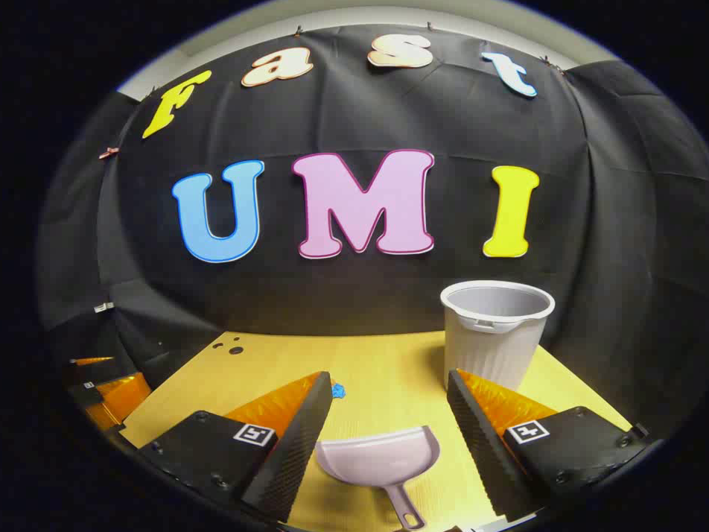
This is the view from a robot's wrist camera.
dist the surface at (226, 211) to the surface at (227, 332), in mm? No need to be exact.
Approx. 500 mm.
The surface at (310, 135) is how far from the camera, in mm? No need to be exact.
Approx. 523 mm.
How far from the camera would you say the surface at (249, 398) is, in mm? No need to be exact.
Approx. 449 mm.
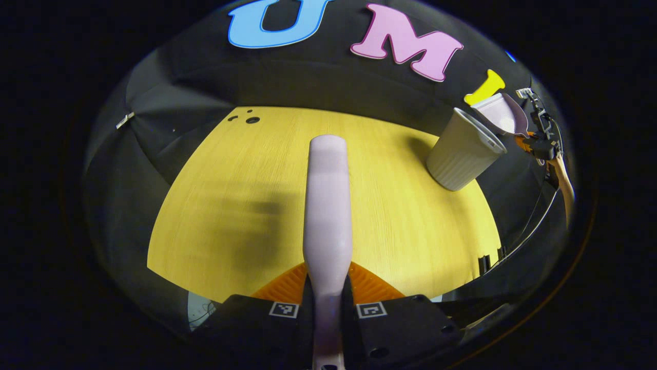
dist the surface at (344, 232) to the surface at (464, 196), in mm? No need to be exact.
Approx. 549 mm.
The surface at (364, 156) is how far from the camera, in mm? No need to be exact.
Approx. 467 mm.
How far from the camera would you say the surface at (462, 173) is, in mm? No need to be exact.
Approx. 357 mm.
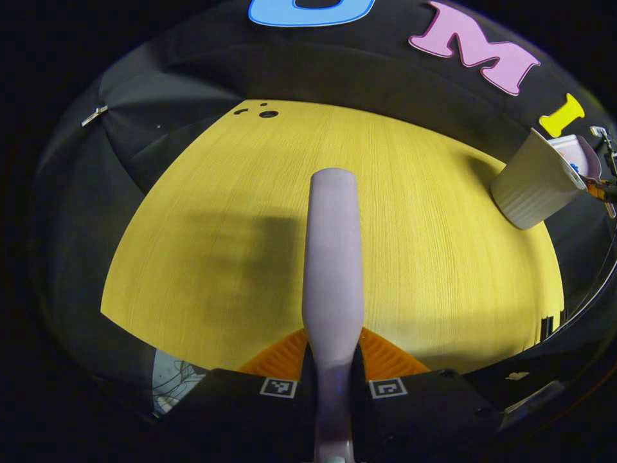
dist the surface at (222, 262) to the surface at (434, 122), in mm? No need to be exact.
Approx. 687 mm.
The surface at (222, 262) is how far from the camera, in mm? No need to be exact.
Approx. 253 mm.
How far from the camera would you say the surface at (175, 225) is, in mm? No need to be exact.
Approx. 278 mm.
